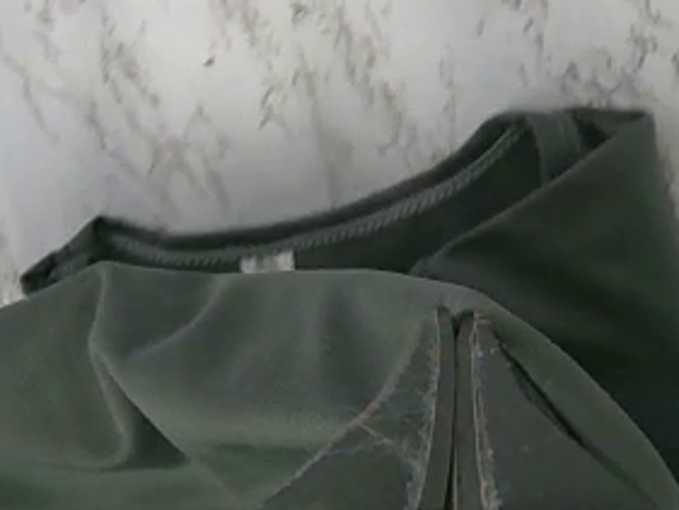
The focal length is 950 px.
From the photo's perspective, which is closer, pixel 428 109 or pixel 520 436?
pixel 520 436

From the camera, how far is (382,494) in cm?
8.3

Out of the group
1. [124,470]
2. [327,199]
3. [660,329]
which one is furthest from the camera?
[327,199]

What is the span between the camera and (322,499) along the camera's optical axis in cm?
8.2

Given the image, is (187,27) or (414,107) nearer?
(414,107)

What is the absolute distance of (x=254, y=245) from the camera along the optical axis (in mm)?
302

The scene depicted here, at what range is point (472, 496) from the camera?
81 millimetres

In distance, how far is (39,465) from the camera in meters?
0.276

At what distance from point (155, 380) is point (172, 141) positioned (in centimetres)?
10.2

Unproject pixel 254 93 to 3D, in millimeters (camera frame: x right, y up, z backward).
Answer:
(-25, 50, -292)

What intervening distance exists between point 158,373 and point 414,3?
0.387ft

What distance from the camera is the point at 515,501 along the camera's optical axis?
80mm

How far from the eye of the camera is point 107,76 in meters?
0.325

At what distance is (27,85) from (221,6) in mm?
92

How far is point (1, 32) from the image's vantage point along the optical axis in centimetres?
34.9

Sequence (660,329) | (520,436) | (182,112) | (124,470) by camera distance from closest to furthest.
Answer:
(520,436), (660,329), (124,470), (182,112)

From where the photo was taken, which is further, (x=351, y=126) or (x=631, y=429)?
(x=351, y=126)

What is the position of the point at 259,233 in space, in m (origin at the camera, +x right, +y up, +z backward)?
(-0.024, 0.007, -0.300)

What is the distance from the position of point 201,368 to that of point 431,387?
0.130m

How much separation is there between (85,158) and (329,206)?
0.100 m

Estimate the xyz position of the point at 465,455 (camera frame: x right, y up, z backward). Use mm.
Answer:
(12, -20, -93)

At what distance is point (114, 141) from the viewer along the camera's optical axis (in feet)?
1.076

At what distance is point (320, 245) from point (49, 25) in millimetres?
130
